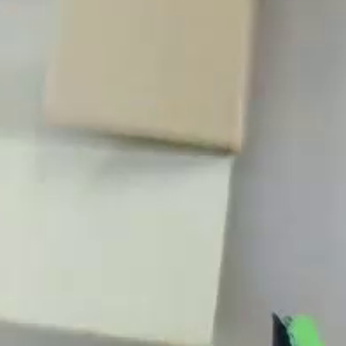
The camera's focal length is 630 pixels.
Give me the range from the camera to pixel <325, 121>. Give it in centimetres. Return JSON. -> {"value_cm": 48.7}
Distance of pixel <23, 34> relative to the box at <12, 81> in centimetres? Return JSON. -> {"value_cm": 4.1}
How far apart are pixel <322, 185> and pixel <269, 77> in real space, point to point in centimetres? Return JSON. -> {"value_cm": 9.3}
